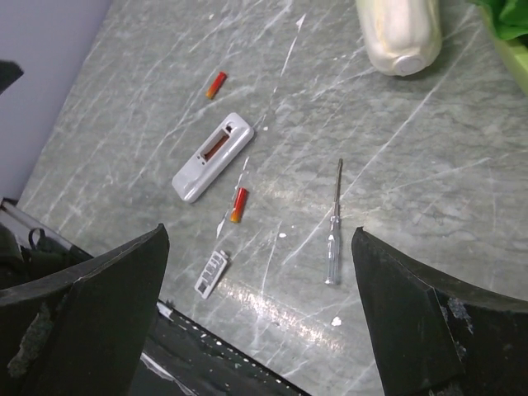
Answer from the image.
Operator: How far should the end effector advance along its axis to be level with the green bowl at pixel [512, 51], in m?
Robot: Approximately 0.154 m.
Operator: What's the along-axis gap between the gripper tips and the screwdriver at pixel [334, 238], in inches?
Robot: That'd be 4.0 in.
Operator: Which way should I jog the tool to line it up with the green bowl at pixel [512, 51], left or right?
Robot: I'd say right.
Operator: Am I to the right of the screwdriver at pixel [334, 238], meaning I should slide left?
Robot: no
